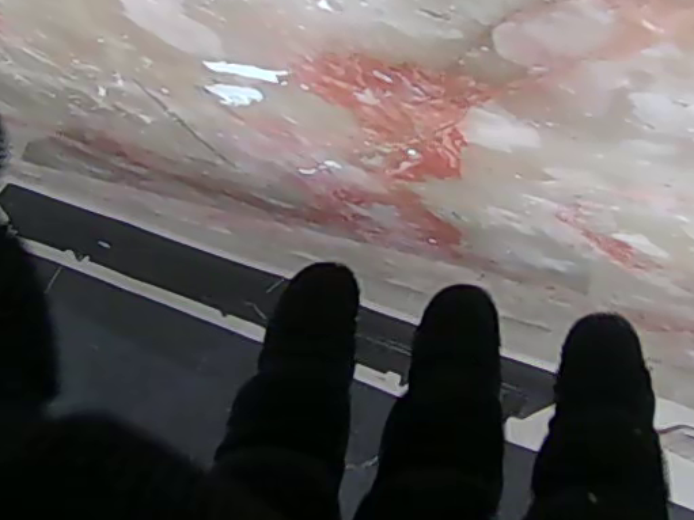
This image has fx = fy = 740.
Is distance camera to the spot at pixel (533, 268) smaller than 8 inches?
no
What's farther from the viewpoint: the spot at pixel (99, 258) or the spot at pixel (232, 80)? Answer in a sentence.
Between the spot at pixel (99, 258) and the spot at pixel (232, 80), the one lying at greater depth is the spot at pixel (99, 258).
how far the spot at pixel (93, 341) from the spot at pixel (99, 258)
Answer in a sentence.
The distance separating the spot at pixel (93, 341) and the spot at pixel (99, 258) is roughly 3.1 inches.
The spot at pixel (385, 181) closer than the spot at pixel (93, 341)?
yes
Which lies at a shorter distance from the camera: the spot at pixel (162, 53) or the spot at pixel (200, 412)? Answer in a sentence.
Of the spot at pixel (162, 53) and the spot at pixel (200, 412), nearest the camera position is the spot at pixel (162, 53).
